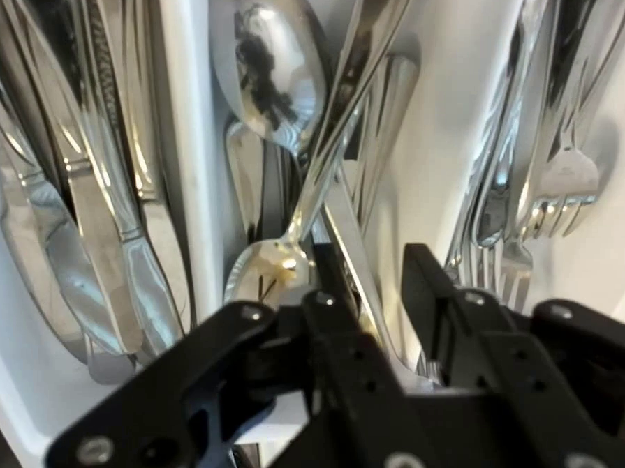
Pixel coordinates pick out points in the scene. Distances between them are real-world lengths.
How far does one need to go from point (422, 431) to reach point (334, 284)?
6.9 cm

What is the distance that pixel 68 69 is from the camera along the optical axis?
6.37 inches

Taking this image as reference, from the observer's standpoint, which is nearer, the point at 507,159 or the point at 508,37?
the point at 508,37

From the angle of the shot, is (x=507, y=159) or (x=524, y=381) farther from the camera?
(x=507, y=159)

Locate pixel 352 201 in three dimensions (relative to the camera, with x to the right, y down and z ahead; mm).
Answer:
(16, -14, 216)

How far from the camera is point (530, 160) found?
0.220 metres

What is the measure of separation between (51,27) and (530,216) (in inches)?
8.04

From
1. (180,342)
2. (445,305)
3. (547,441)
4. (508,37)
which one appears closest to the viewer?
(547,441)

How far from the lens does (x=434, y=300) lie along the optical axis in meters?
0.145

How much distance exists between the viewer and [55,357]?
0.829 ft

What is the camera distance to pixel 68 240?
0.202 metres

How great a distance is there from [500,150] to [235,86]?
111 mm

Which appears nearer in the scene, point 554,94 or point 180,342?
point 180,342

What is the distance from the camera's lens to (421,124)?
7.87 inches

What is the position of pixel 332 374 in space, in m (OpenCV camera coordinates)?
(0.003, 0.025, 0.092)

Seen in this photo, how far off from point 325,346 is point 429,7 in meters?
0.133

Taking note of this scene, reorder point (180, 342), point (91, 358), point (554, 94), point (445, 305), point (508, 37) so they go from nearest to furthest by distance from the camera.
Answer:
point (180, 342) → point (445, 305) → point (508, 37) → point (554, 94) → point (91, 358)

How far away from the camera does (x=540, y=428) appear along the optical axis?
0.078 m

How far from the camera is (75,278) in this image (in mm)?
214

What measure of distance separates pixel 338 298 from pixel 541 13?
0.122 meters

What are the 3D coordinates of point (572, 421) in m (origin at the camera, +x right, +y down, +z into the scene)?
(0.039, 0.028, 0.079)

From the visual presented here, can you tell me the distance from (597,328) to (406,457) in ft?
0.227

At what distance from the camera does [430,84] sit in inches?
7.52
